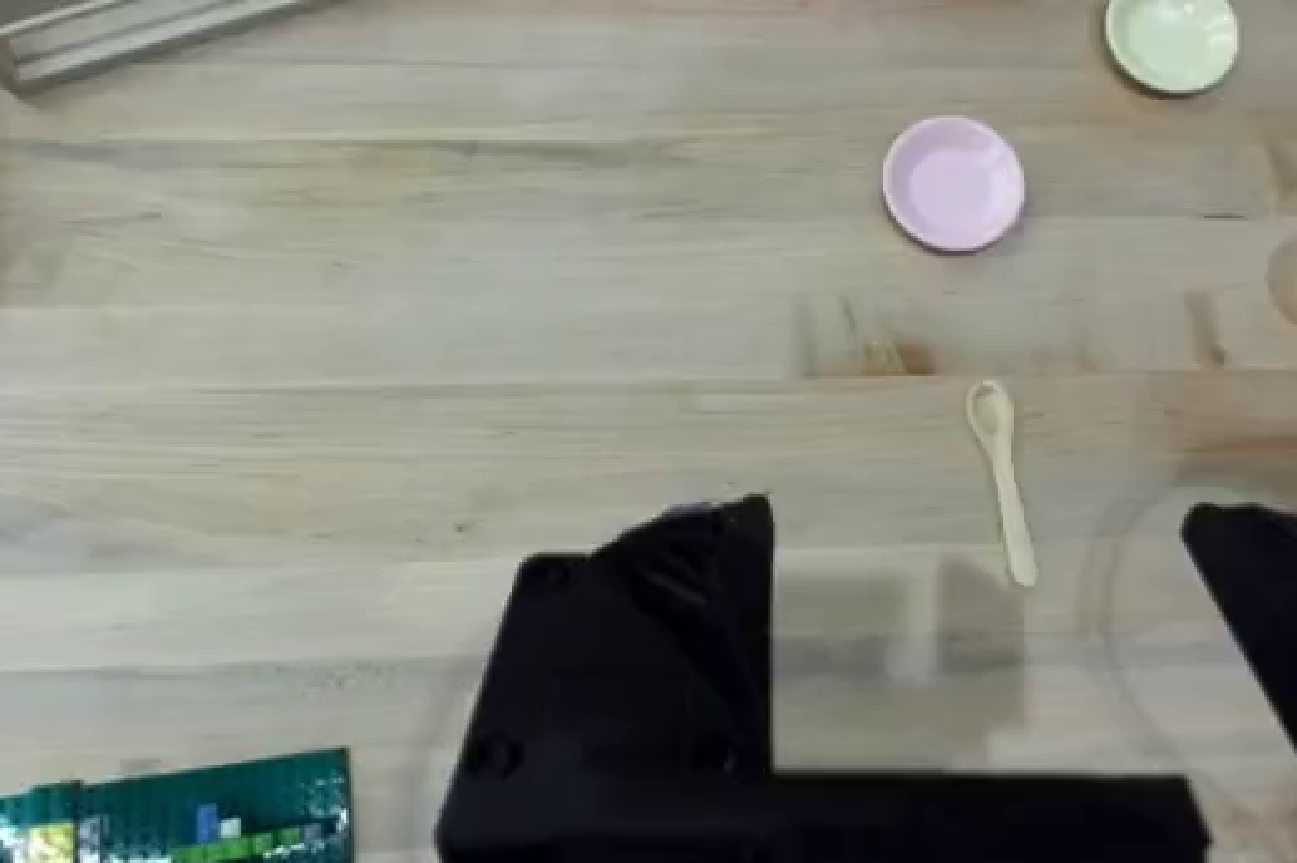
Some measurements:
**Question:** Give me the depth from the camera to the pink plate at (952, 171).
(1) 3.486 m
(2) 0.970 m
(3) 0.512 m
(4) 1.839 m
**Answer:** 3

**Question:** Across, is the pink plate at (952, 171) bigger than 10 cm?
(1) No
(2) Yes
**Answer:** 1

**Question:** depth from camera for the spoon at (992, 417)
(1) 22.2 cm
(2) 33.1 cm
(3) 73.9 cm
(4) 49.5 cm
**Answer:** 4

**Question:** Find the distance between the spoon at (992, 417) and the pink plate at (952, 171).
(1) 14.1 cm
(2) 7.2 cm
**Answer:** 1

